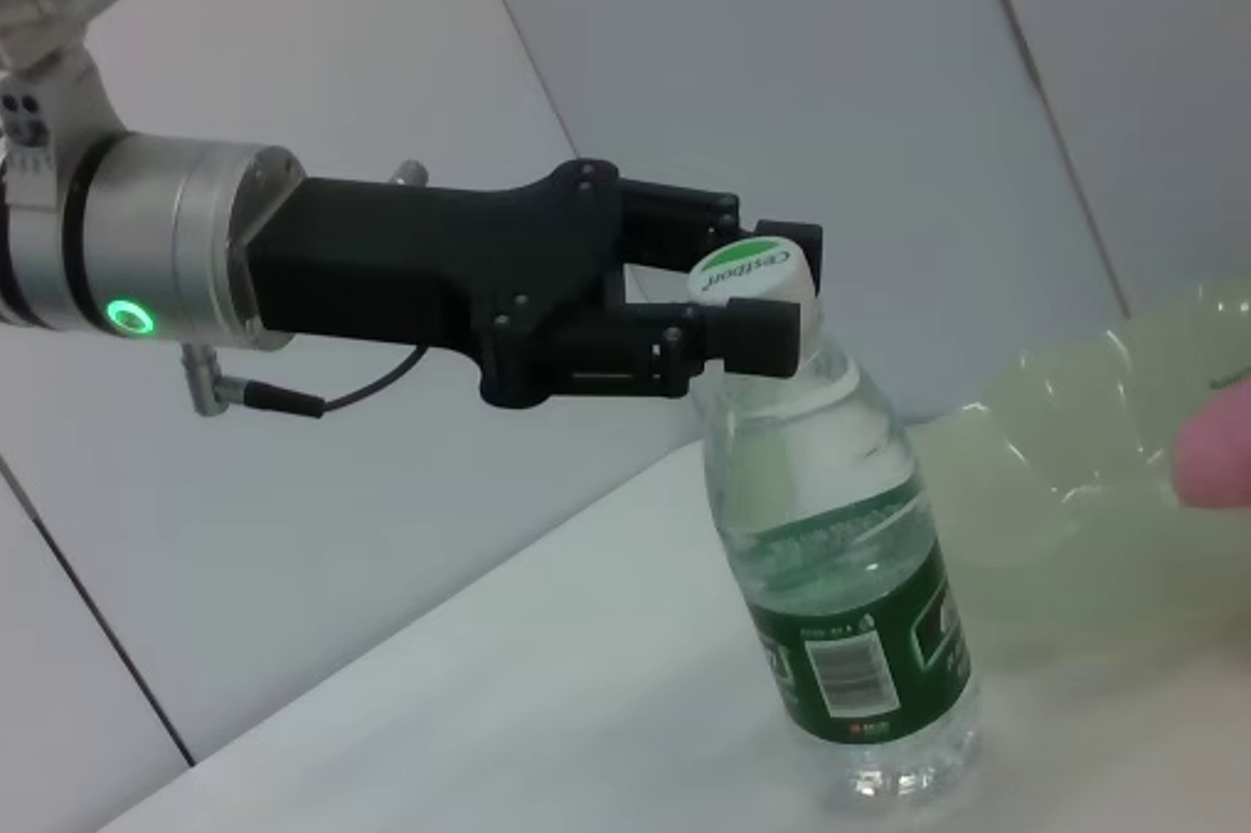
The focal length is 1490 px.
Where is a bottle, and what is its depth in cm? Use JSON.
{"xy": [811, 469], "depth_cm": 41.7}
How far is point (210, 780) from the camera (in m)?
0.820
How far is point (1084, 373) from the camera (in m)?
0.624
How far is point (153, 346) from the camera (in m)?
0.849
